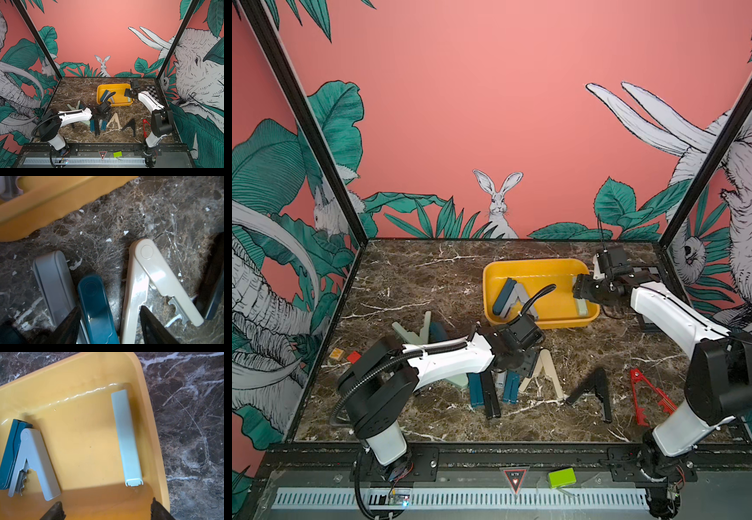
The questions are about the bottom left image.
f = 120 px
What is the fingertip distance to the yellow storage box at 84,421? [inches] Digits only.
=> 6.7
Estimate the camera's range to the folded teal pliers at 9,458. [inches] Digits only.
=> 9.8
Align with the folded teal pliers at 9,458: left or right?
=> left
